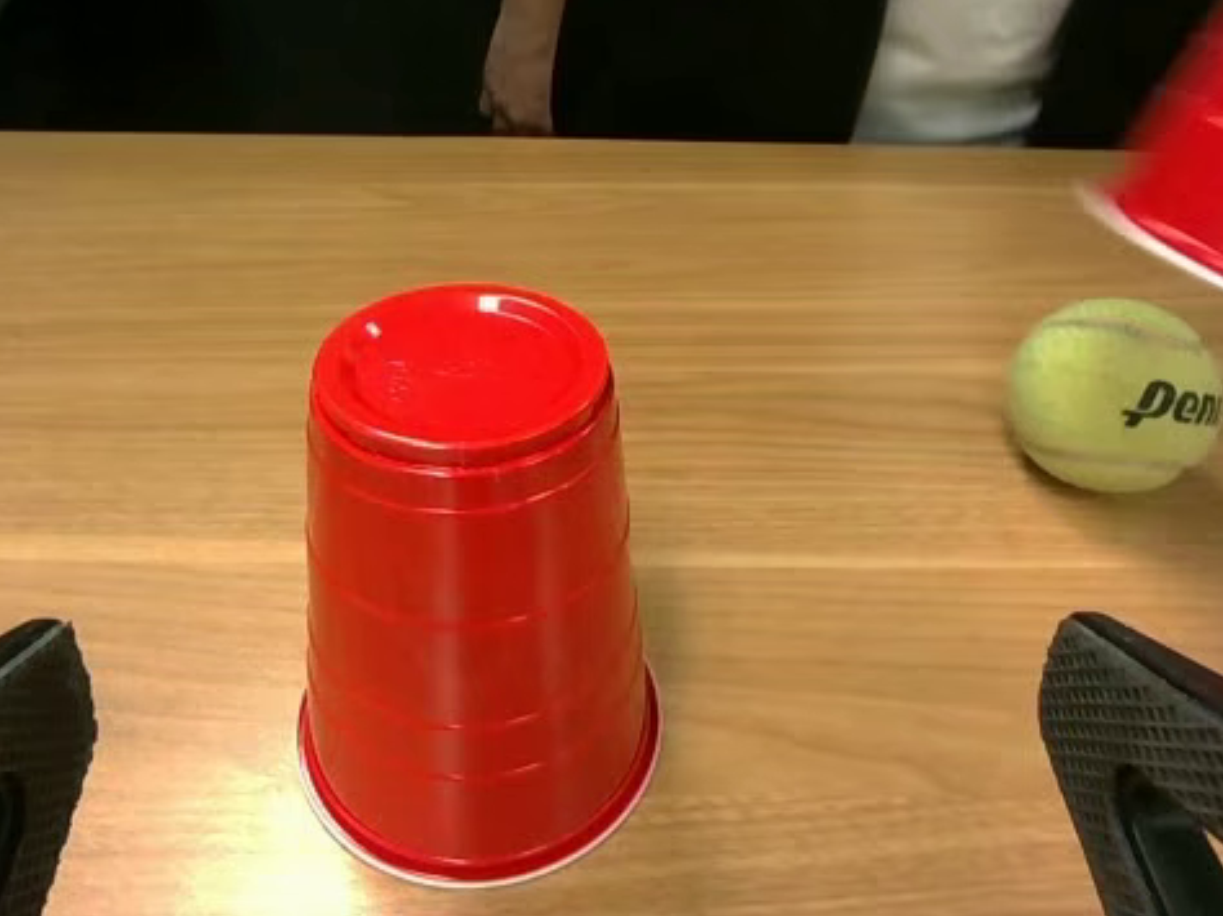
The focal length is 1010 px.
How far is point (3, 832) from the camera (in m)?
0.07
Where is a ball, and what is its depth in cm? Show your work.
Pixel: (1118, 388)
Edges: (1117, 300), (1117, 491)
Size in the image = 491 − 300 = 191 px
True size ≈ 6.3 cm
Distance from the camera = focal length × true size ÷ size in the image = 1010 × 6.3 ÷ 191 = 33.3 cm
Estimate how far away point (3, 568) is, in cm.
30.7
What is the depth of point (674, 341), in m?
0.42
